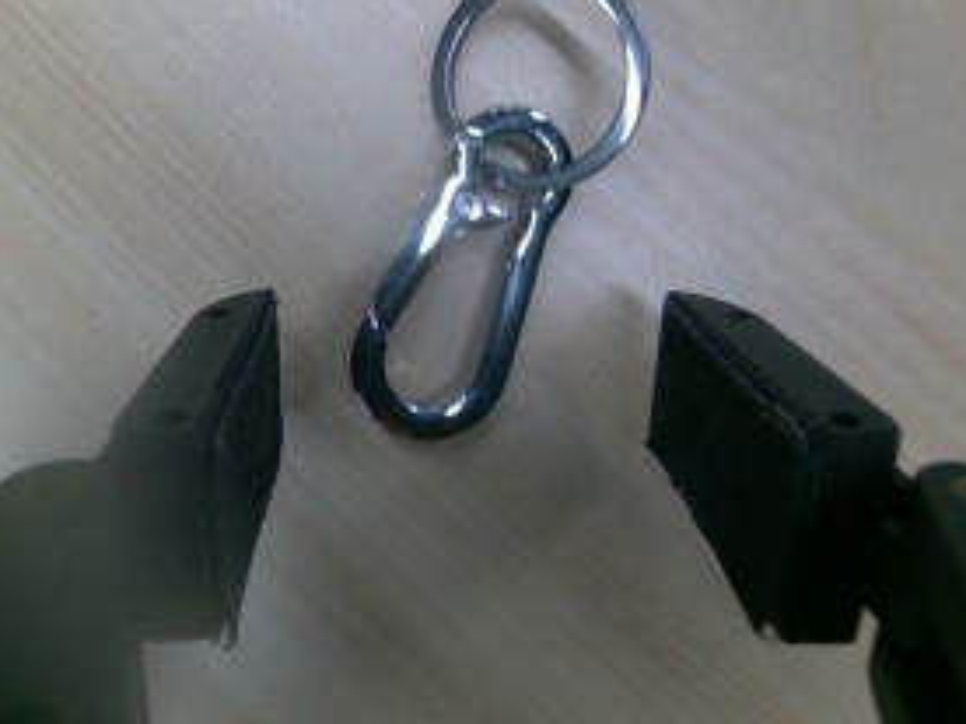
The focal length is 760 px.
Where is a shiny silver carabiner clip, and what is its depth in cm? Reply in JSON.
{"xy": [460, 208], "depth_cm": 11.2}
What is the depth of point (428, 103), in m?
0.112
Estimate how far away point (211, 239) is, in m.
0.113
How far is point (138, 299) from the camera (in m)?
0.114
